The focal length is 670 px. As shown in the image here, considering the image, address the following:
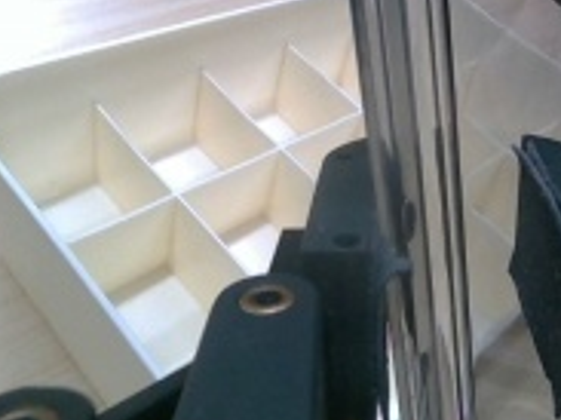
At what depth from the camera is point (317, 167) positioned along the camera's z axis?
0.346m

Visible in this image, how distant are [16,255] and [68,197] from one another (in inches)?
2.23

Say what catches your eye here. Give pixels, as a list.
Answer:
- tray (185, 182)

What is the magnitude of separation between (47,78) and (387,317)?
23.6cm

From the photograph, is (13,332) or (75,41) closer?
(13,332)

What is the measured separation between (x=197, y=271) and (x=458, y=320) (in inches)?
8.73

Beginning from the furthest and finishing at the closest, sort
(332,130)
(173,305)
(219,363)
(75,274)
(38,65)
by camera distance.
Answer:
(332,130)
(173,305)
(38,65)
(75,274)
(219,363)

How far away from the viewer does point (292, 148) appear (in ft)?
1.056

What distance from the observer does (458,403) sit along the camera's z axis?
0.088 metres

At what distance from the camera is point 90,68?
0.297 m

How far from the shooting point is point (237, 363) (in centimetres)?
6.4

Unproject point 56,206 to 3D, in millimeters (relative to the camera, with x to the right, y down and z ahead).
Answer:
(-101, -2, 330)

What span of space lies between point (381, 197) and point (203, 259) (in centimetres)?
21.3

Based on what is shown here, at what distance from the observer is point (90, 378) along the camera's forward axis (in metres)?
0.278

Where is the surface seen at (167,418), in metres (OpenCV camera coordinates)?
(-0.011, 0.021, 0.071)

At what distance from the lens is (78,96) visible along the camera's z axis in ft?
0.991

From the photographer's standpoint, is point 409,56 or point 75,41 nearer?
point 409,56

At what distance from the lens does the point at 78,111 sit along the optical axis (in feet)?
1.010
